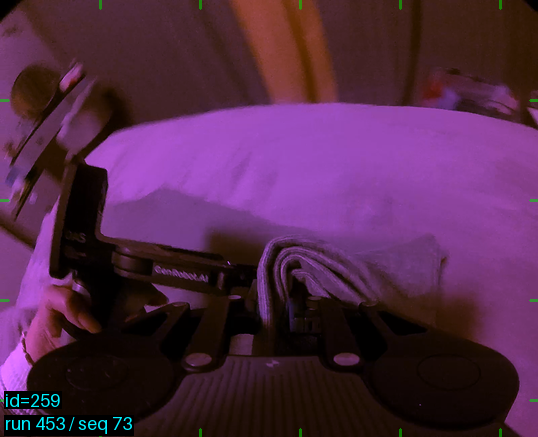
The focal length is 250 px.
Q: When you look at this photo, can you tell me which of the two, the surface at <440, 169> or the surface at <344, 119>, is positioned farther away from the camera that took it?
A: surface at <344, 119>
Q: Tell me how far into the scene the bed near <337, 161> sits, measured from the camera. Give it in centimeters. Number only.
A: 41.0
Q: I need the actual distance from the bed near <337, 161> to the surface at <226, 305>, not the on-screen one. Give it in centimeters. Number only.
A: 37.5
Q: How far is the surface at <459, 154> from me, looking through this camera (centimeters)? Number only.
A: 32.5
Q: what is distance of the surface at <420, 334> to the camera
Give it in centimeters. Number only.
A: 5.6
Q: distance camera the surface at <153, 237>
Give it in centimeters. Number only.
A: 43.4
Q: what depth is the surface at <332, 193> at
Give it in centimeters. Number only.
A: 37.8
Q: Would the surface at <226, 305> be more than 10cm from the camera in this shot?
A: no
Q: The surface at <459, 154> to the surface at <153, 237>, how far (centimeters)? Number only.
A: 58.6
